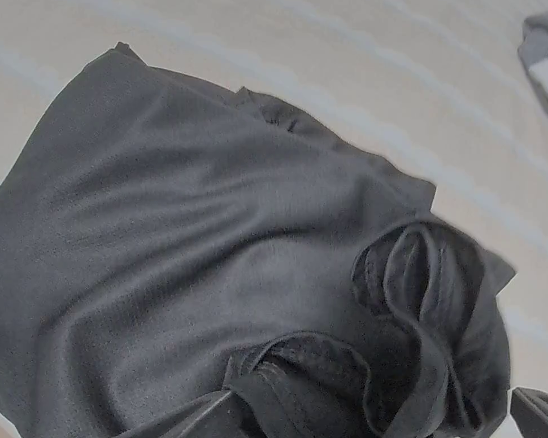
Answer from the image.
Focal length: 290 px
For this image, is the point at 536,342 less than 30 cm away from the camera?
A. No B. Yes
B
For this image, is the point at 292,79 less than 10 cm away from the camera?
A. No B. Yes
A
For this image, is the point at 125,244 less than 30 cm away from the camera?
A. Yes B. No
A
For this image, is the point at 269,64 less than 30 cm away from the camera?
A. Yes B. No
A
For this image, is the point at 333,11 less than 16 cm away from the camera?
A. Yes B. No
B
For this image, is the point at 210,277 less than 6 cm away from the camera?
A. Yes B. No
B
